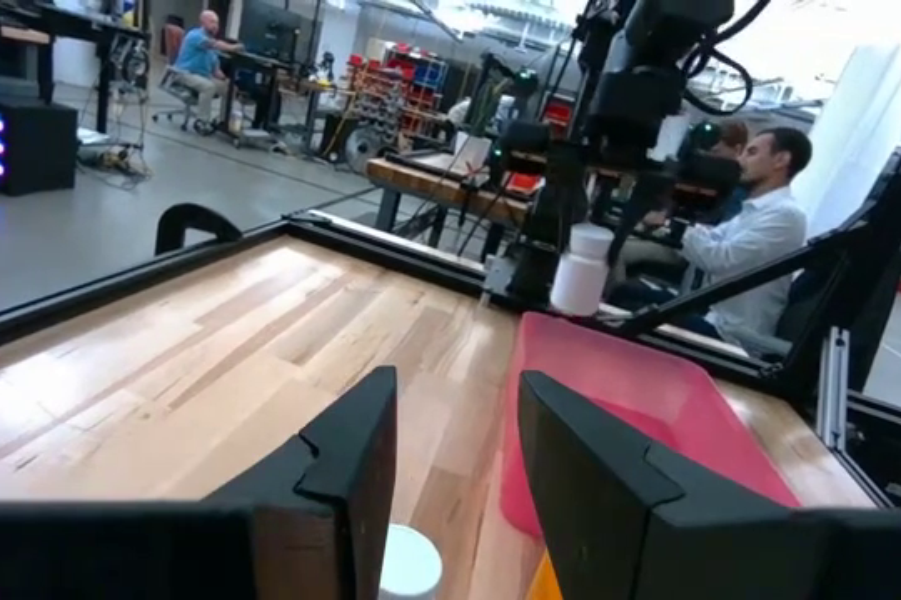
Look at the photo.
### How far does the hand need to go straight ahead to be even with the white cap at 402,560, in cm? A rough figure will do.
7 centimetres.

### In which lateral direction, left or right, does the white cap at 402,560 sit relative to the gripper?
Left.

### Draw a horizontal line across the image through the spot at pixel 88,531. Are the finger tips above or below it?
Above.

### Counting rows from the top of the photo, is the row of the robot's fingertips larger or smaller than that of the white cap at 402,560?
Smaller.

